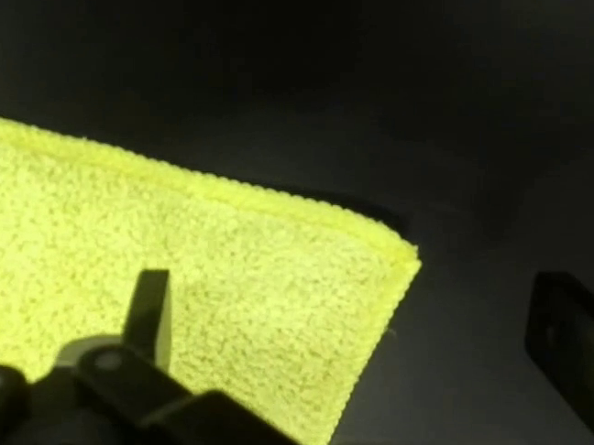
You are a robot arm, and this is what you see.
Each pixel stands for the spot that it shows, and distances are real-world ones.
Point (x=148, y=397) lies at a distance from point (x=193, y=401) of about 1 centimetre.
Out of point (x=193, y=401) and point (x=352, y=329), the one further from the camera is point (x=352, y=329).
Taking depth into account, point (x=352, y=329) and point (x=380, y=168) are 4 centimetres apart.
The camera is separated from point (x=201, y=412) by 9 centimetres.
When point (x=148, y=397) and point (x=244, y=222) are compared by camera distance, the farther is point (x=244, y=222).
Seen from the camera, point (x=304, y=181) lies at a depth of 17 centimetres.
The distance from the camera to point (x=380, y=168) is 17 centimetres.
